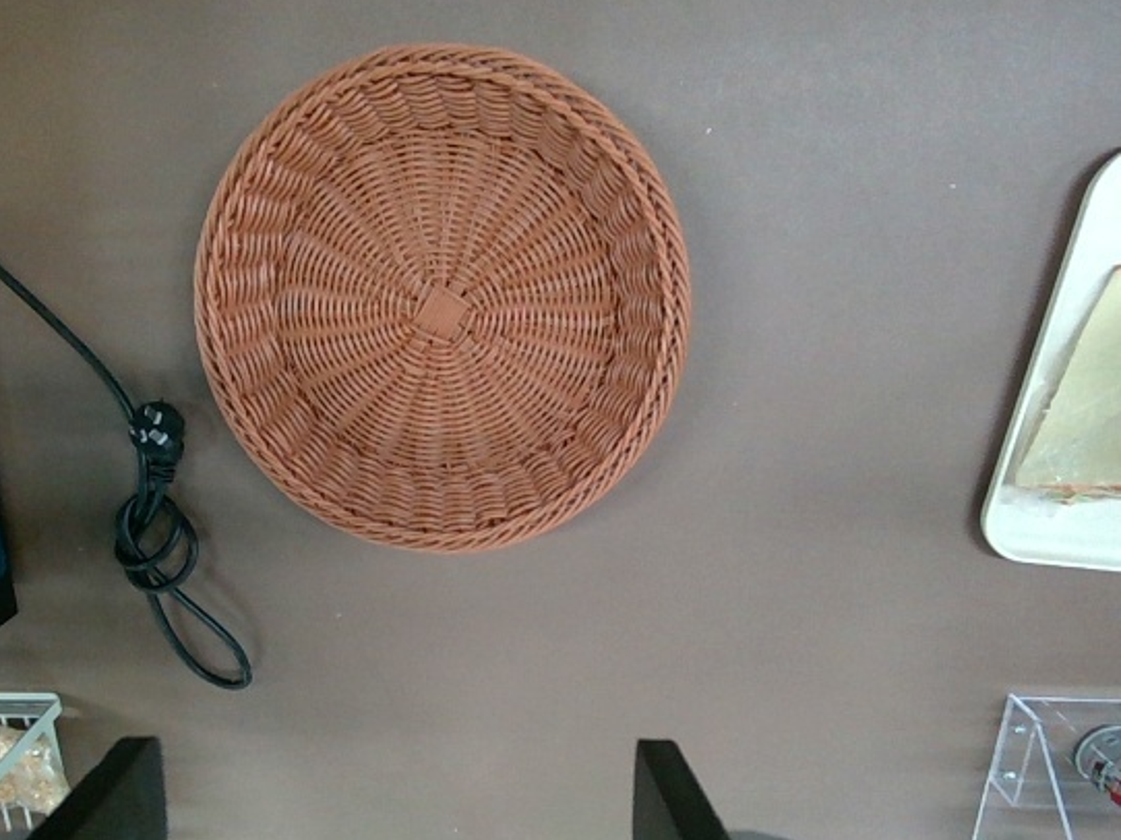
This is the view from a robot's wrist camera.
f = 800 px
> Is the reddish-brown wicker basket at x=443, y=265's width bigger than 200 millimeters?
yes
